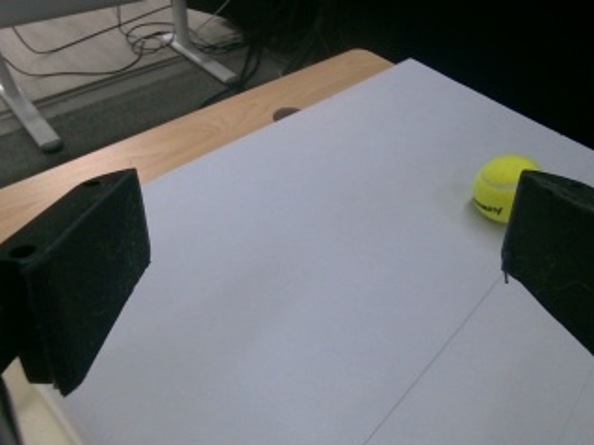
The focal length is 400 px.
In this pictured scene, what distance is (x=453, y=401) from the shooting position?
0.915ft

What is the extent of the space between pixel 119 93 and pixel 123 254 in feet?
5.94

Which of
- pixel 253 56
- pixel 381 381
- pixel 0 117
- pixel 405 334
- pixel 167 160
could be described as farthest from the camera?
pixel 253 56

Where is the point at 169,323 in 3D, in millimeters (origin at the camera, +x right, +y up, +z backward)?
(-92, -74, -292)

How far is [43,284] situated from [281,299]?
0.26m

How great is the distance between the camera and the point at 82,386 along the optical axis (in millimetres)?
254

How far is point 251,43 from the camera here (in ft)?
6.68

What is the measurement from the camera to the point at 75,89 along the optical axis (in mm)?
1644

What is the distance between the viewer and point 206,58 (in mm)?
1876

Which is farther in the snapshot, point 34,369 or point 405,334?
point 405,334

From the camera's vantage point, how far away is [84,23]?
6.734 ft

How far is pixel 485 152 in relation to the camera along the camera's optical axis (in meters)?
0.49

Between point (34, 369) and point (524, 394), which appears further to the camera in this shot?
point (524, 394)

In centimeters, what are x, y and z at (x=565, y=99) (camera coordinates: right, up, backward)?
(68.7, 31.6, -101.8)

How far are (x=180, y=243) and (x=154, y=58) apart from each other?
1.83m

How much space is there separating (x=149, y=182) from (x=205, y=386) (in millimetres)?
209

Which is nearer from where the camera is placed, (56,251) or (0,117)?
(56,251)

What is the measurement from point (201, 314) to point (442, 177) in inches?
11.99

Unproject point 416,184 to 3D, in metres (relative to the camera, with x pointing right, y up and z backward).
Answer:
(0.130, 0.041, -0.438)

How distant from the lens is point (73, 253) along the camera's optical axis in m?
0.07

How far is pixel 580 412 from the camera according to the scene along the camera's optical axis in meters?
0.28

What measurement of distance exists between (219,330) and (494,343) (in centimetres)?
21.4

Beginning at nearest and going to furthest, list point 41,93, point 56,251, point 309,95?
point 56,251
point 309,95
point 41,93
